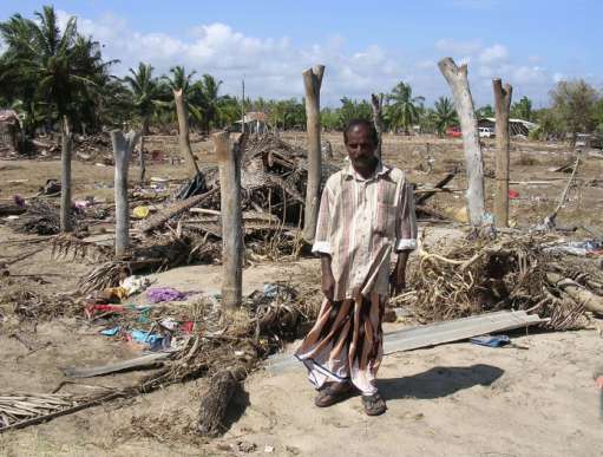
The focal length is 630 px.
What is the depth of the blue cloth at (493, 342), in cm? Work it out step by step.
Endpoints: (470, 341), (510, 341)
True size ≈ 33.5 cm
Size in the image = 510 - 470 = 40 px
Depth = focal length × true size / size in the image = 630 × 33.5 / 40 = 527.6 cm
